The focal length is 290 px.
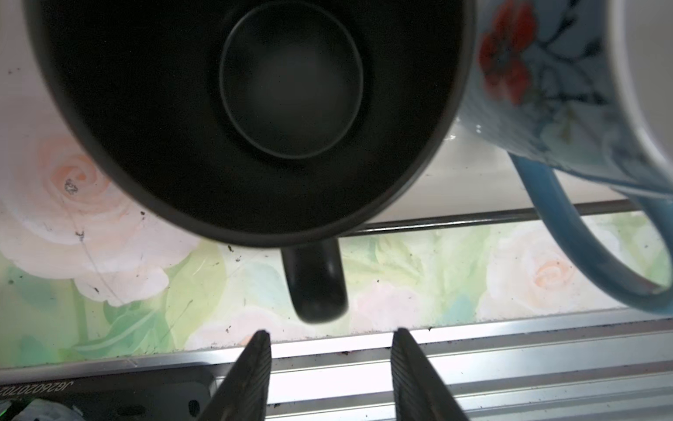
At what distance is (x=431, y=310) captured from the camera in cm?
18.5

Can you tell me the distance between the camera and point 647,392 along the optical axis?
0.214 meters

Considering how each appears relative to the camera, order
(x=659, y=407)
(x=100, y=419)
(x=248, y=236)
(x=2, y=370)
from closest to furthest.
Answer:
(x=248, y=236), (x=100, y=419), (x=2, y=370), (x=659, y=407)

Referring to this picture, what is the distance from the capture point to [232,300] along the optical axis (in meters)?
0.174

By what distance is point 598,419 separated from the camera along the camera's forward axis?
0.216m

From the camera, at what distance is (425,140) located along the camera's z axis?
0.061 m

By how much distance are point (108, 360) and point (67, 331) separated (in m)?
0.028

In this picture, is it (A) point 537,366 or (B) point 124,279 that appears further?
(A) point 537,366

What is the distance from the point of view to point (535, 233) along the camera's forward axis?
0.582ft

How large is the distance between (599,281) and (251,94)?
156mm

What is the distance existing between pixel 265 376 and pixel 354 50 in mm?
128

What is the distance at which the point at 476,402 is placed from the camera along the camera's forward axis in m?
0.206

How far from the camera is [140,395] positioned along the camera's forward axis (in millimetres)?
170

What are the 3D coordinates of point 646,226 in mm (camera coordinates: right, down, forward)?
(187, 8, 182)

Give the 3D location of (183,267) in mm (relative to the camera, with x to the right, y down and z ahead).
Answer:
(-86, 29, 167)

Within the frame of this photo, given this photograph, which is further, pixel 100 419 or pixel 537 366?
pixel 537 366

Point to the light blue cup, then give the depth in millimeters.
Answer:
(559, 64), 59 millimeters

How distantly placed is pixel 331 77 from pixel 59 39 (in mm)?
104
